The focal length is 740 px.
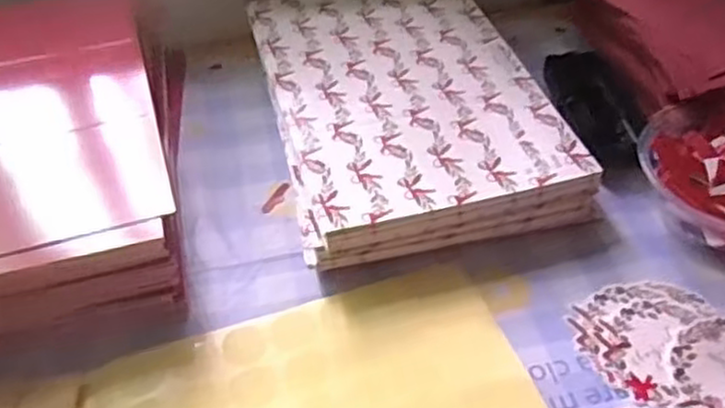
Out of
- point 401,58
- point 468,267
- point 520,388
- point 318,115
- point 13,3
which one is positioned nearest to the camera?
point 520,388

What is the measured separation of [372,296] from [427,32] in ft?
0.743

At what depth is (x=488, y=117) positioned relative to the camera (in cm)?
48.1

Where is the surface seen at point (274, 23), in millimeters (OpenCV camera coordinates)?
(-67, -138, 564)

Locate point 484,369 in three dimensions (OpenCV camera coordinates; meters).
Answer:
(0.066, 0.090, 0.398)

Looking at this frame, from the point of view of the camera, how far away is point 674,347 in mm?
394

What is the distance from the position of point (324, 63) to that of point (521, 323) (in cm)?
23.5

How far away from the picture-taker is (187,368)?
0.399 metres

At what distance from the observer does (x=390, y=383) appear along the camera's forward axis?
399mm

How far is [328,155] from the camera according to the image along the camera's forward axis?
45.6cm

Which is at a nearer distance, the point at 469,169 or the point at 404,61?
the point at 469,169

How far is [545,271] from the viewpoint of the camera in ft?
1.440

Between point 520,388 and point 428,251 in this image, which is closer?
point 520,388

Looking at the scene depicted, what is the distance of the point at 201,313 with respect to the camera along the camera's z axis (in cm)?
42.7

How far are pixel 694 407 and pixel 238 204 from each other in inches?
11.58

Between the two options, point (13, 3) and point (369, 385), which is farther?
point (13, 3)

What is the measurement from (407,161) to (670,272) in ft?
0.562

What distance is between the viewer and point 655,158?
450 millimetres

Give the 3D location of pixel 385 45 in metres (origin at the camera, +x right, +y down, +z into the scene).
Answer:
(0.017, -0.118, 0.542)

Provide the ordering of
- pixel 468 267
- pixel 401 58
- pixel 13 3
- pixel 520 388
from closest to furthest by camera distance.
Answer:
pixel 520 388 < pixel 468 267 < pixel 401 58 < pixel 13 3

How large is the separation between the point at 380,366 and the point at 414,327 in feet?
0.097

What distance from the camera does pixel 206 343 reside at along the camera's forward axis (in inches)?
16.02

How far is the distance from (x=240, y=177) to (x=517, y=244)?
190 mm
